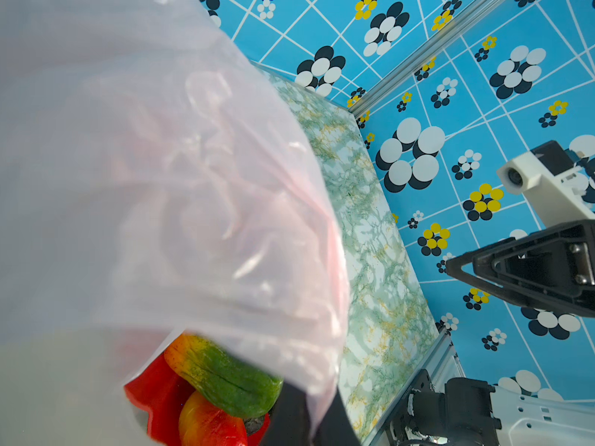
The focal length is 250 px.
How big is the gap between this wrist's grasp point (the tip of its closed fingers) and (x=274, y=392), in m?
0.151

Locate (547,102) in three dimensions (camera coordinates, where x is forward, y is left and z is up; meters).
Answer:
(0.567, -0.601, 0.271)

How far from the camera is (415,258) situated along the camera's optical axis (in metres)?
0.799

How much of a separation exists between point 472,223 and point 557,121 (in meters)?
0.285

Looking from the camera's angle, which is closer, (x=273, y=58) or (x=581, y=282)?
(x=581, y=282)

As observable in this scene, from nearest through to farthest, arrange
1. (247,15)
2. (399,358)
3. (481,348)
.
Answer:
(247,15)
(399,358)
(481,348)

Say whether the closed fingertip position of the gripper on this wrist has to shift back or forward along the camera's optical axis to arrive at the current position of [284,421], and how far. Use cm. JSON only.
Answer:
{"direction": "back", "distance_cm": 3.2}

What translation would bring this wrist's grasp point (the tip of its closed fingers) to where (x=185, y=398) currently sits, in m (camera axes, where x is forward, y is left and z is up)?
(0.149, 0.108, -0.109)

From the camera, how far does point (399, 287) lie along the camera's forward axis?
2.177 feet

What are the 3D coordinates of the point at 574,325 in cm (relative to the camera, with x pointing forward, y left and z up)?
(56.4, -63.5, -22.1)

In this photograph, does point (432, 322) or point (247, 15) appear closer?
point (247, 15)

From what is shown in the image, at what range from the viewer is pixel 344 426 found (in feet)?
0.215

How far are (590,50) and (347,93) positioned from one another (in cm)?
57.1

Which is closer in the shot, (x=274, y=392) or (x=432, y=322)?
(x=274, y=392)

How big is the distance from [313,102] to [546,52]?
0.571 m

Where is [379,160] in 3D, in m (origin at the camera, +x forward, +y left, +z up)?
(0.869, -0.293, 0.211)

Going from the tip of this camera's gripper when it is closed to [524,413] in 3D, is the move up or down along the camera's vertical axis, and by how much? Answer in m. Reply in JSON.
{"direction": "down", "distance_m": 0.218}

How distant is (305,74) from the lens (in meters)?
0.692

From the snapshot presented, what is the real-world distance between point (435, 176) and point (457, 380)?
51.0cm

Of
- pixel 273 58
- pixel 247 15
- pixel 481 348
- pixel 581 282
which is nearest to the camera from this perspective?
pixel 581 282

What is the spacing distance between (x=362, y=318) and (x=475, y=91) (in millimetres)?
653

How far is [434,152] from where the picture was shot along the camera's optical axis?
0.744 metres

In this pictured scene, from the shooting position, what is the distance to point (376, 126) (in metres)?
0.869

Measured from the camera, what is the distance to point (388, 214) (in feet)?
2.558

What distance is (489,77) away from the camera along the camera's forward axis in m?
0.640

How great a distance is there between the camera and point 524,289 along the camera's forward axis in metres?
0.190

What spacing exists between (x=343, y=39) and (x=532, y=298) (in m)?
0.662
